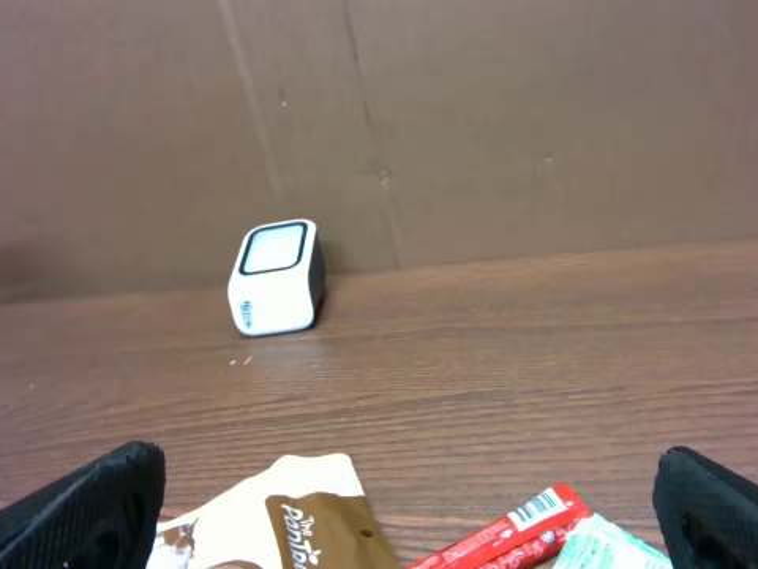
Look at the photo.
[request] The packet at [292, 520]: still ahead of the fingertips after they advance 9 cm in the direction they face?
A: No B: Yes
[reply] B: Yes
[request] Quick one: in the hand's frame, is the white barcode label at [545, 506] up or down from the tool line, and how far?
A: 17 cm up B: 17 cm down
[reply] B: 17 cm down
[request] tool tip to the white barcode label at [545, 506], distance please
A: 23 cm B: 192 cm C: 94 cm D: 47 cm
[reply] A: 23 cm
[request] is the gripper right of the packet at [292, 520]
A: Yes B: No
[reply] A: Yes
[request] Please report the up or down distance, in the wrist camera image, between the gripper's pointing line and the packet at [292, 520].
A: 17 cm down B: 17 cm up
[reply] A: 17 cm down
